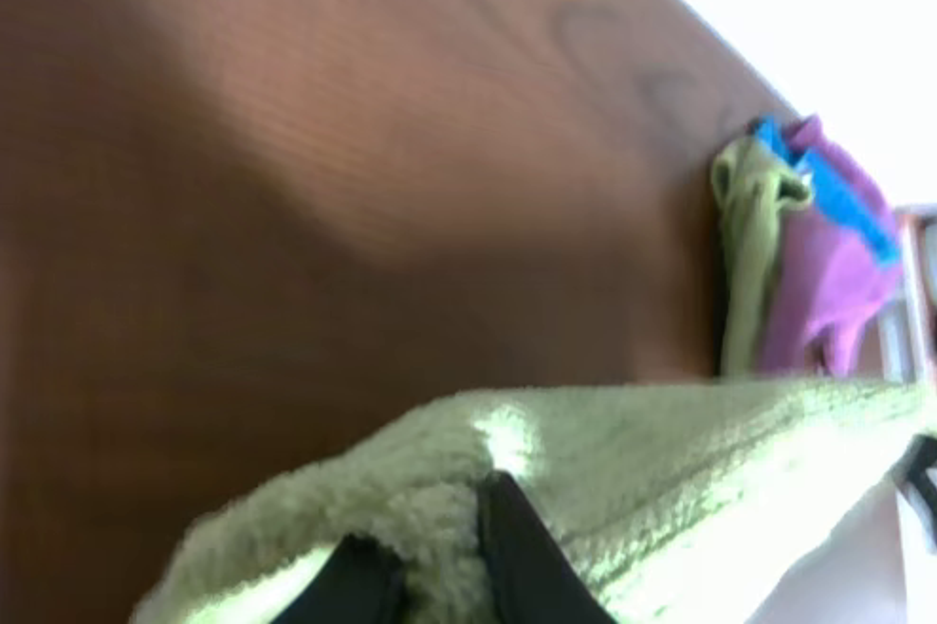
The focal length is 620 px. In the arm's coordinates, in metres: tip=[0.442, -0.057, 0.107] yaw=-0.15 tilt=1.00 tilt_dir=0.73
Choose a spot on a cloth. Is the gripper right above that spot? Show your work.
Cloth: at (763, 190)
Where the gripper would land: (152, 471)
Error right in the image ≈ 0.379 m
Error up in the image ≈ 0.186 m
Image right, in the arm's axes = (cos(yaw), sin(yaw)) = (cos(-0.15), sin(-0.15)) = (0.989, -0.149)
Image up, in the arm's axes = (-sin(yaw), cos(yaw)) = (0.149, 0.989)
Move = error right * image right + error up * image up = 0.379 * (0.989, -0.149) + 0.186 * (0.149, 0.989) = (0.403, 0.127) m
New position = tip + move = (0.442, -0.057) + (0.403, 0.127) = (0.845, 0.070) m
Length of the move = sqrt(0.403^2 + 0.127^2) = 0.423 m
Lined up (within 0.02 m)? 0.423 >= 0.02, so no
